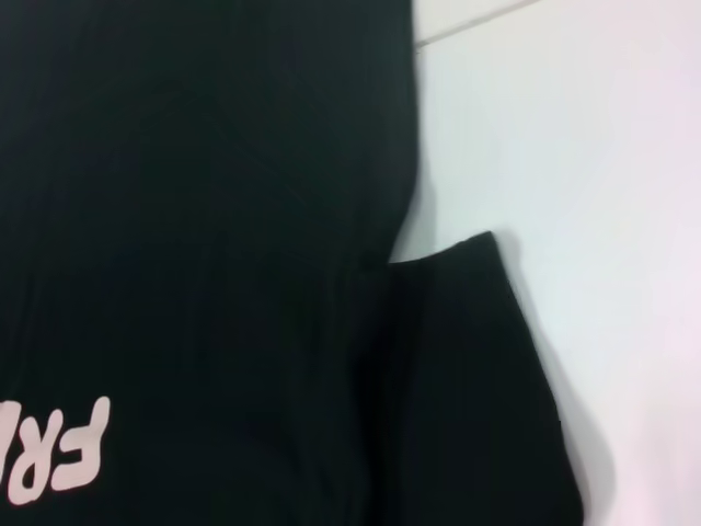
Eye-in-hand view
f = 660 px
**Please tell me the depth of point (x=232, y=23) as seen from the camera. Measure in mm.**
I'd say 437 mm.

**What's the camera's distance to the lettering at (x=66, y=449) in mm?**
The depth is 358 mm.

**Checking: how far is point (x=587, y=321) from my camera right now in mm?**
Estimated at 247 mm.

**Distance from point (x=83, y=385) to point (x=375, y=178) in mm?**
~201 mm

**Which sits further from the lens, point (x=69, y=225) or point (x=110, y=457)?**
Point (x=69, y=225) is further.

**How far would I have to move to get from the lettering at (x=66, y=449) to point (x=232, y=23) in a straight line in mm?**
Around 278 mm, point to point.

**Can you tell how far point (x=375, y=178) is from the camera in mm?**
About 325 mm.

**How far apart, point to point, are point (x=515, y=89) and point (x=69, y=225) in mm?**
~300 mm

